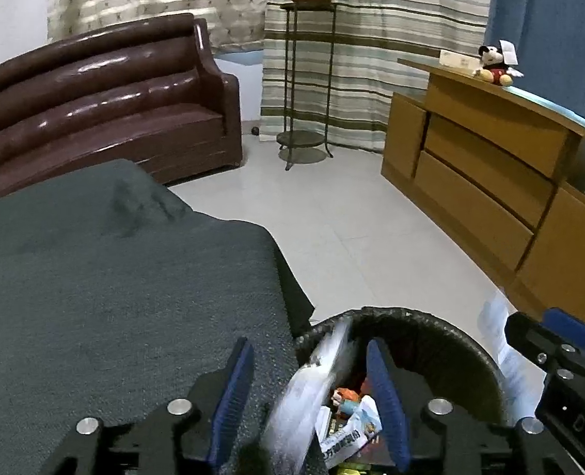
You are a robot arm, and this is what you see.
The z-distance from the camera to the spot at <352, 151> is 2007 millimetres.
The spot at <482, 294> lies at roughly 985 millimetres from the camera.
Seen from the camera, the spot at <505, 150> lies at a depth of 843 millimetres.
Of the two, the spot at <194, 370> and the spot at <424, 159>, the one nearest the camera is the spot at <194, 370>.
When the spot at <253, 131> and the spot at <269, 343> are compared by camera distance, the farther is the spot at <253, 131>.
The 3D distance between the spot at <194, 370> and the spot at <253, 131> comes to 2261 millimetres.
